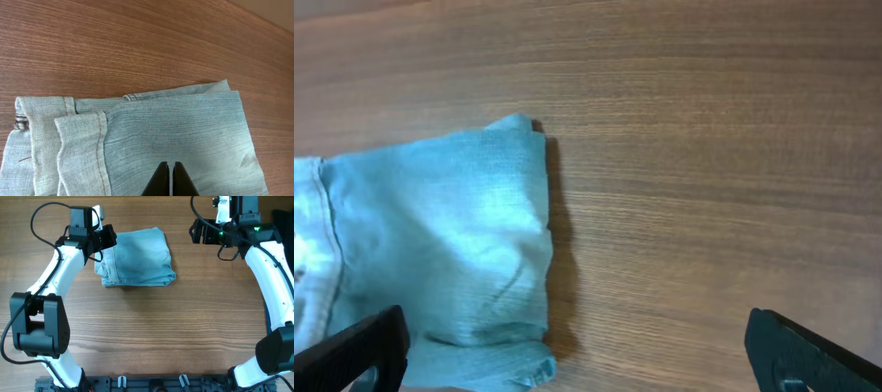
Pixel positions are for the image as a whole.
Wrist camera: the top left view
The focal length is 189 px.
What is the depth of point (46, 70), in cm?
18.4
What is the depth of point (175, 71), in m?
0.259
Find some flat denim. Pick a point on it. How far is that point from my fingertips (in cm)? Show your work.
Where the fingertips would meet: pixel (171, 170), depth ~ 9.5 cm
Flat denim: pixel (178, 124), depth ~ 20.0 cm
Forward = object depth - fingertip depth = 20.0 - 9.5 = 10.5 cm
Right of the fingertips ~ 0.7 cm
Down from the fingertips ~ -1.3 cm
Distance = sqrt(forward**2 + right**2 + down**2) = sqrt(10.5**2 + 0.7**2 + (-1.3)**2) = 10.6 cm
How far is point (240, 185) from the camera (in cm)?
23.3
